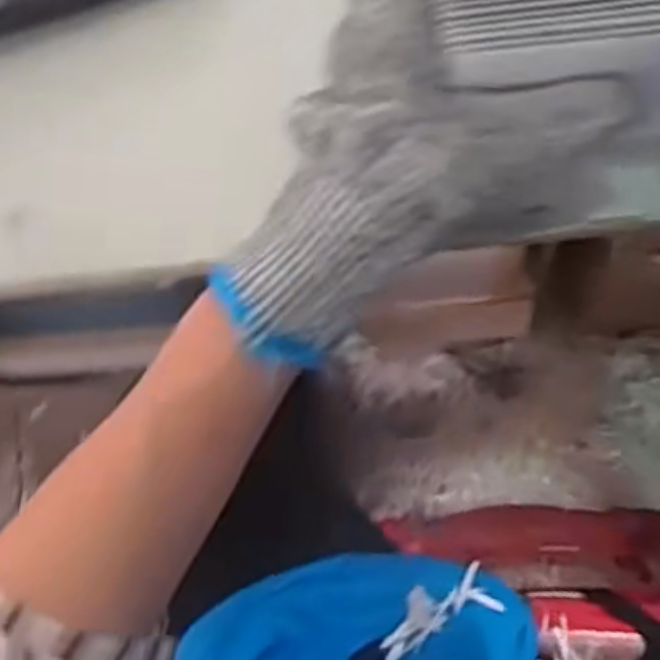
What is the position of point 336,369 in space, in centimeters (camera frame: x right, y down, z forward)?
(0.7, 4.7, 113.1)

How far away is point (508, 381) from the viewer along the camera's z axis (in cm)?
105.4

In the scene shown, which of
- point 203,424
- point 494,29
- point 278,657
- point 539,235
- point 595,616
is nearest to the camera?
point 494,29

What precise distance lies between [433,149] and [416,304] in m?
0.530

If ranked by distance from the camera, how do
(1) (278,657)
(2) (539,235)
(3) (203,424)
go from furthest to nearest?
(1) (278,657), (2) (539,235), (3) (203,424)

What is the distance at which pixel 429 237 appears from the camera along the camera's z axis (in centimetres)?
31.6

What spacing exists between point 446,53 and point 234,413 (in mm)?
134

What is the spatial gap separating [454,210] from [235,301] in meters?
0.075

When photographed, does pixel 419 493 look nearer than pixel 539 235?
No

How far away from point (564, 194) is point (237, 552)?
2.721 feet

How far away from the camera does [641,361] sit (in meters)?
1.081

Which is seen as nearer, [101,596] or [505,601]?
[101,596]

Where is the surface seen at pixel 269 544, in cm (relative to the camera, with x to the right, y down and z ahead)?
(-7.0, 24.8, 112.1)

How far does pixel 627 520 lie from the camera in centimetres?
99.7

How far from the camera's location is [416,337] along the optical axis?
44.16 inches

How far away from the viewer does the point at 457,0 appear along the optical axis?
0.301m

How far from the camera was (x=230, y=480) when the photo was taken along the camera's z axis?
36.1 cm

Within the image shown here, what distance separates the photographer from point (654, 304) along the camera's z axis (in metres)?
1.078

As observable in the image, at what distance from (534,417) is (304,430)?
0.262m

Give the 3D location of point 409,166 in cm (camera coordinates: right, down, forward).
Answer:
(2.4, -4.9, 30.6)

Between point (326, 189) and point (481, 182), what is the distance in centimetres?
4.8

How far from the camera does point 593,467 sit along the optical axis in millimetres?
1008

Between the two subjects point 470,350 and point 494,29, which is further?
point 470,350
